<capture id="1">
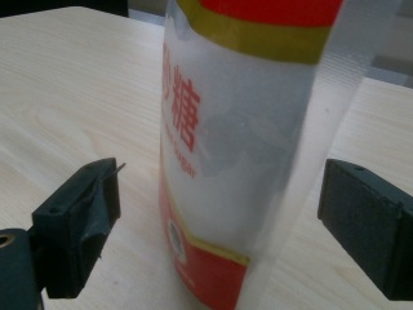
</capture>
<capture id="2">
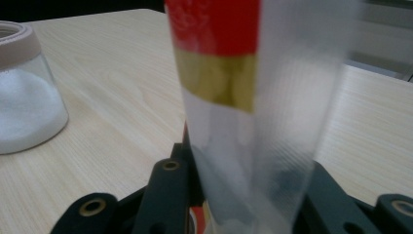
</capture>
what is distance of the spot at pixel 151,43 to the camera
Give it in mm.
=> Somewhere near 431 millimeters.
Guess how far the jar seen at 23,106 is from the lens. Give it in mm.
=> I'd estimate 174 millimeters.
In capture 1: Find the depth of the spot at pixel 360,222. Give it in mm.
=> Its depth is about 82 millimeters.
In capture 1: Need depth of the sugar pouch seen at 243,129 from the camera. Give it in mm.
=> It's 72 millimeters away.
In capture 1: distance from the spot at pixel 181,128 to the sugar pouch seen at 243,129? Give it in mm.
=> roughly 26 millimeters
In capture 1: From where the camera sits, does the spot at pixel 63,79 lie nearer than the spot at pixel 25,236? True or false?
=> False
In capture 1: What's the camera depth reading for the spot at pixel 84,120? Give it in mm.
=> Maybe 272 millimeters.
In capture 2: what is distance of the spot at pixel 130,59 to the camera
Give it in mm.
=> 366 millimeters.
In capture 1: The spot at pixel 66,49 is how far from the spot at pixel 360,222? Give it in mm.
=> Around 461 millimeters.
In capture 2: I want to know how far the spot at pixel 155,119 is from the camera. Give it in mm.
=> Maybe 236 millimeters.
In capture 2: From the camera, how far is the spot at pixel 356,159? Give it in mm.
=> The spot at pixel 356,159 sits about 205 millimeters away.
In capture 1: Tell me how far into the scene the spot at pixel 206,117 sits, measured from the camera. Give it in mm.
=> The spot at pixel 206,117 sits about 77 millimeters away.
